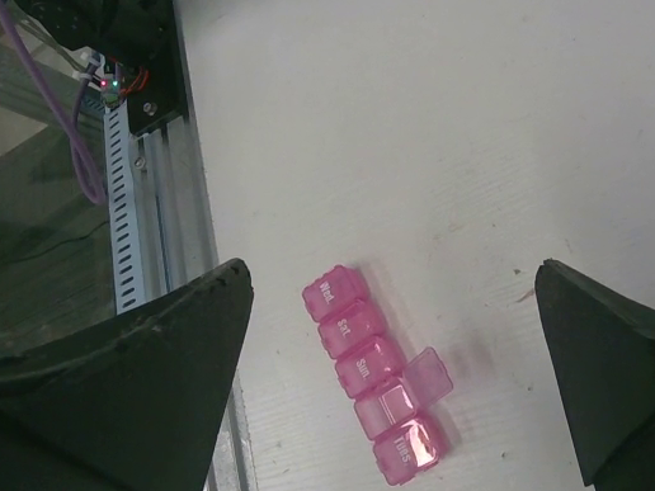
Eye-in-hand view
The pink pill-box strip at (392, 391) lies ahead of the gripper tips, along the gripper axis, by 29 millimeters.
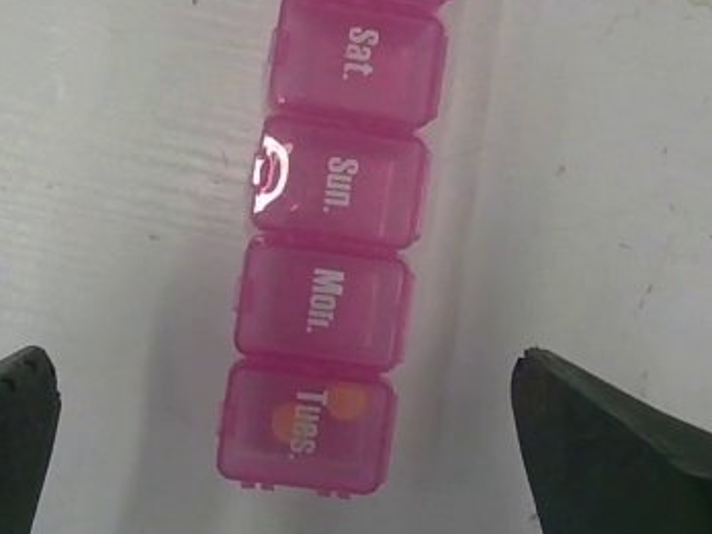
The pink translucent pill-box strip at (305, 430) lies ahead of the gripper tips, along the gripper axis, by 6 millimeters.
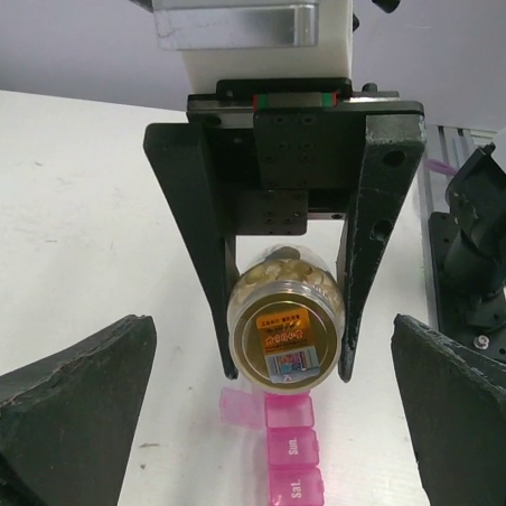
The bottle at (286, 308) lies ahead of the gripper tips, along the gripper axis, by 6 millimeters.
